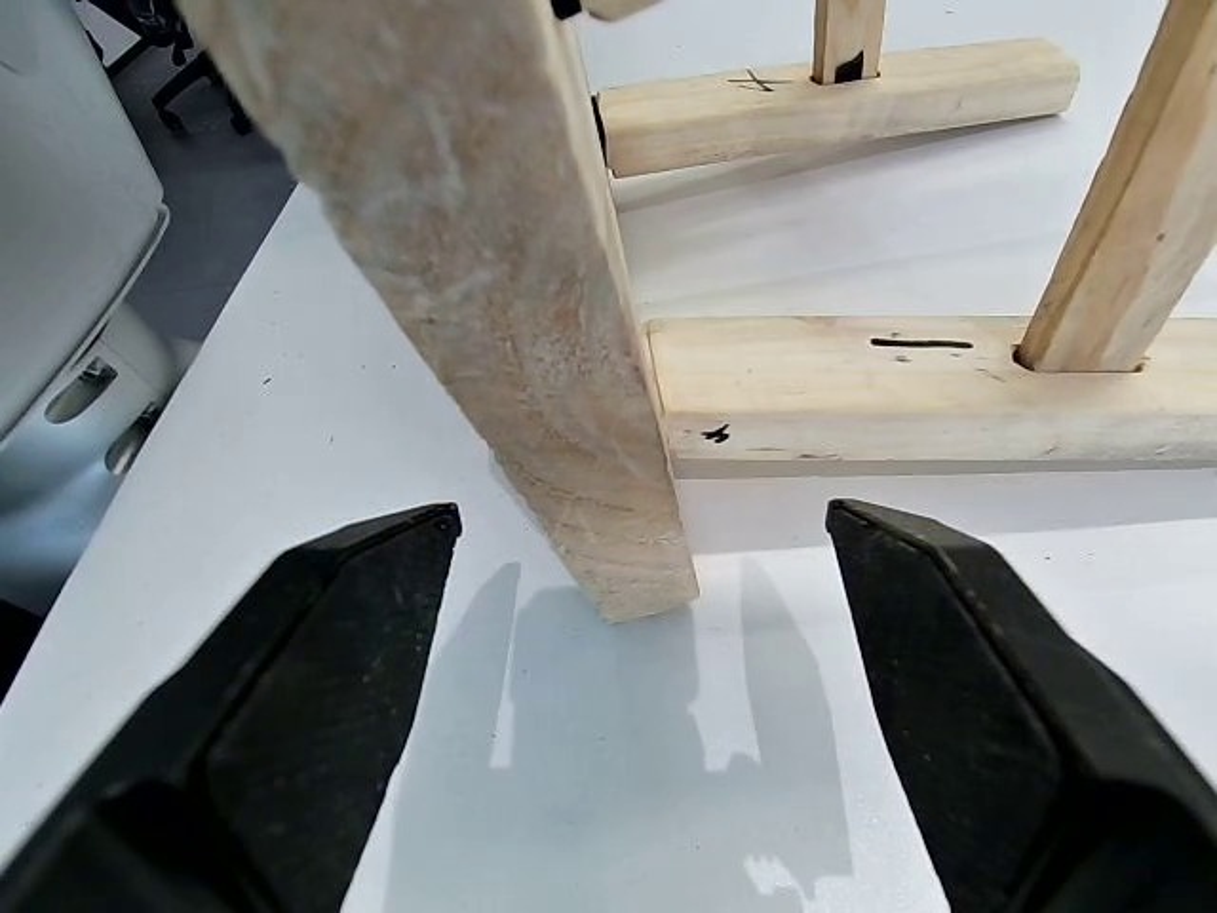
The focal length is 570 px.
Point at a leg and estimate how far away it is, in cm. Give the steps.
Location: (913, 390)
Edge pixels: (931, 319), (934, 469)
Span in the image = sqrt((934 - 931)**2 + (469 - 319)**2) = 150 px
Physical span ~ 3.7 cm
Depth = focal length * physical span / span in the image = 570 * 3.7 / 150 = 14.1 cm
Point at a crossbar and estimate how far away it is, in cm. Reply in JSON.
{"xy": [1141, 212], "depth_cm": 10.5}
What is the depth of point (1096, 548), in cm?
13.4
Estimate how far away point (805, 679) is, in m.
0.13
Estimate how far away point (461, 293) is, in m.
0.06
